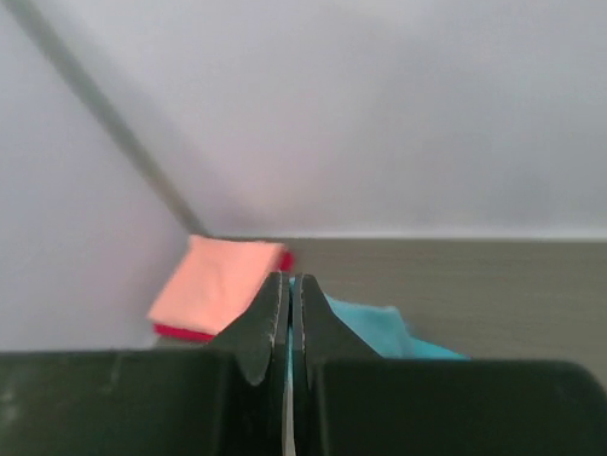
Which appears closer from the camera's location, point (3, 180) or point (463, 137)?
point (463, 137)

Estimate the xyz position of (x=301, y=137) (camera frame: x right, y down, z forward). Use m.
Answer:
(-0.003, -0.157, 0.821)

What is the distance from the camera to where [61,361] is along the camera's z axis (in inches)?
1.38

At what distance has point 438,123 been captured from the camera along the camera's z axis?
0.700 meters

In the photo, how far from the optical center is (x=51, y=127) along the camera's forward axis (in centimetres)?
86.0

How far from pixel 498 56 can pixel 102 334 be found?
860 mm

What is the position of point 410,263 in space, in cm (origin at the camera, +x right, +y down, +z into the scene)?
(19.1, 6.3, 84.8)

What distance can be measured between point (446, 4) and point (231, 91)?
1.233 feet

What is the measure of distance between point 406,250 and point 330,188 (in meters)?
0.182

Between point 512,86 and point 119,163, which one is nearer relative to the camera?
point 512,86

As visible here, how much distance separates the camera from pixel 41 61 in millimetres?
842

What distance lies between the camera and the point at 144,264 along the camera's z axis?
3.414 ft

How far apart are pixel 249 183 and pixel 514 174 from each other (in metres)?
0.500

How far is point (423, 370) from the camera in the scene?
0.035 m

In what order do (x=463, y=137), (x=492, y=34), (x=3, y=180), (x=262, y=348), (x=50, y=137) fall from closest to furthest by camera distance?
(x=262, y=348)
(x=492, y=34)
(x=463, y=137)
(x=3, y=180)
(x=50, y=137)

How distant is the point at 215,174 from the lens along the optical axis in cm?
99.2

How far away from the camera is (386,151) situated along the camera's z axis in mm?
775

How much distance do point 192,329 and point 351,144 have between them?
45.4 centimetres

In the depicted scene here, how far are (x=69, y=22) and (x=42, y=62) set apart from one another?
0.093 metres

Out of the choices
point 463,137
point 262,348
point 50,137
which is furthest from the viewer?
point 50,137

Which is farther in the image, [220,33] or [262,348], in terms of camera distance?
[220,33]

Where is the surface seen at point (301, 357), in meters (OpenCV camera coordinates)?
(0.000, 0.022, 0.082)

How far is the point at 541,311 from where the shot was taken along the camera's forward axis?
0.690 m
